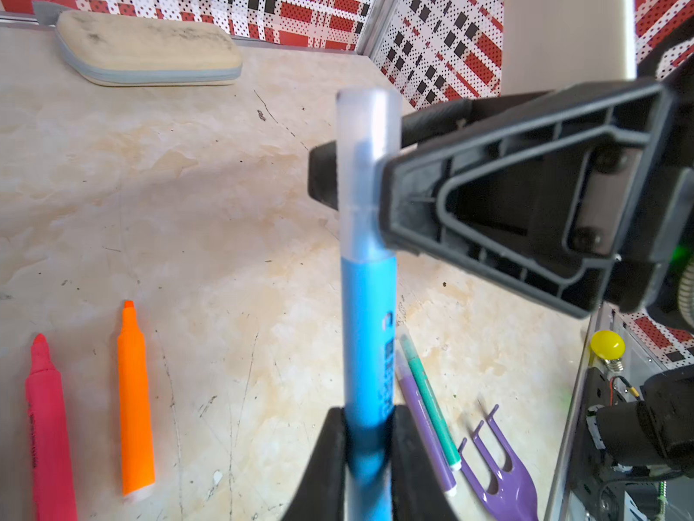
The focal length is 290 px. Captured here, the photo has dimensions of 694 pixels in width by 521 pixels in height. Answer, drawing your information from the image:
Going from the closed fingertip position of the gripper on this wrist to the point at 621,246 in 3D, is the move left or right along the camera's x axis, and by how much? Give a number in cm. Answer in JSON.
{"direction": "right", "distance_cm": 7.9}

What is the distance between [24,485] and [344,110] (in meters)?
0.26

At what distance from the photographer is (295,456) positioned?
0.23 m

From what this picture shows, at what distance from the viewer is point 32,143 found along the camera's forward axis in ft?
0.89

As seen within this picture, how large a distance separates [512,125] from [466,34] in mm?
679

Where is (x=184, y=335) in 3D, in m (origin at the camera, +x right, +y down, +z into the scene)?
(-0.128, 0.056, 0.242)

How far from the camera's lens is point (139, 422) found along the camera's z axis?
0.650 feet

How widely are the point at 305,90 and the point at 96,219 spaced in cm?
36.3

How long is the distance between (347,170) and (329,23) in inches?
28.27

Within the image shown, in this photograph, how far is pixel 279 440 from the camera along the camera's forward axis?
0.758 feet

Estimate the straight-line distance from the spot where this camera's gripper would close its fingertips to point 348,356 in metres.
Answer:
0.03

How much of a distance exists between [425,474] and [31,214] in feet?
1.07

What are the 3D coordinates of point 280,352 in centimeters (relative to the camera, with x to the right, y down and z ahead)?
(-5.8, 7.6, 26.5)

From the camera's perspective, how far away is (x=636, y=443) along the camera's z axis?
12.27 inches

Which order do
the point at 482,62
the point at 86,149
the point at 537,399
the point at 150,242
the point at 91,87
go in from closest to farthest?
the point at 150,242 → the point at 86,149 → the point at 91,87 → the point at 537,399 → the point at 482,62

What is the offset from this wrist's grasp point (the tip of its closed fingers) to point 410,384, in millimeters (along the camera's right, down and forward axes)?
(57, 65, 192)

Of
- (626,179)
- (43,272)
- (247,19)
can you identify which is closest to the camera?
(626,179)

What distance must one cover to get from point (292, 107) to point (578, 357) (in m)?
0.58

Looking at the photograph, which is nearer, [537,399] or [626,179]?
[626,179]

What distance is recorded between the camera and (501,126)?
2.49 inches

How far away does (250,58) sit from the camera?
47.4 cm

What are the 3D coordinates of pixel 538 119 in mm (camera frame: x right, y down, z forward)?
(44, -30, 64)

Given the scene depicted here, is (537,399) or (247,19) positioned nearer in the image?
(537,399)

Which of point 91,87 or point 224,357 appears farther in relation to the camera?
point 91,87

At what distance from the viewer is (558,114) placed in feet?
0.21

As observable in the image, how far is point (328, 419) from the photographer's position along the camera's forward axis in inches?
3.45

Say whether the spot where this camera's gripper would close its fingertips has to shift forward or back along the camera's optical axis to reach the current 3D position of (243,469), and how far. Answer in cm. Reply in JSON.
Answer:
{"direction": "forward", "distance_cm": 11.9}
